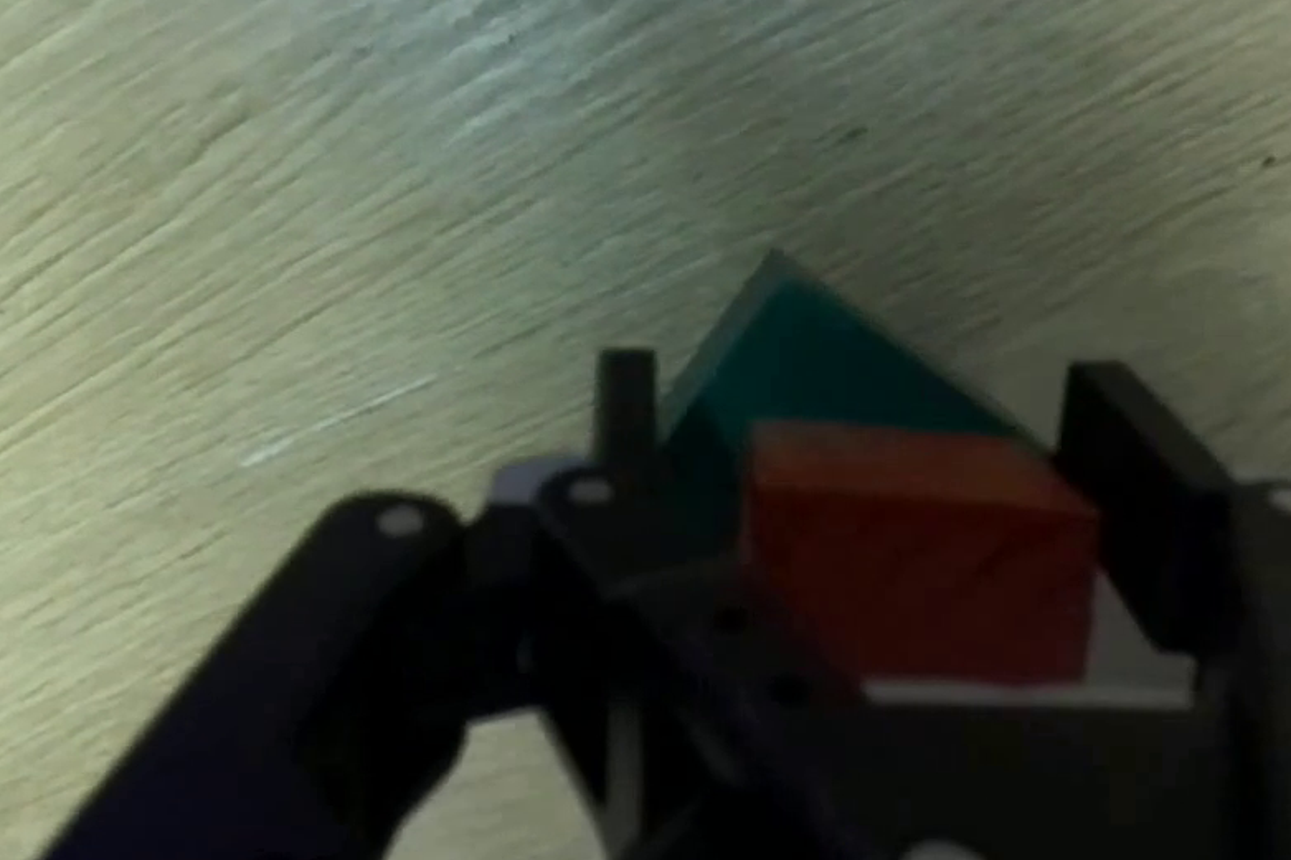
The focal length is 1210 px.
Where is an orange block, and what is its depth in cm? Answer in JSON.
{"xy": [918, 535], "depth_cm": 14.7}
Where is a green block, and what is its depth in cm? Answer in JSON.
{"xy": [794, 357], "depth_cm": 17.4}
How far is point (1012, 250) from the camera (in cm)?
21.8
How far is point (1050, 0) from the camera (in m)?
0.213
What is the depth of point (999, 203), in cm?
21.8
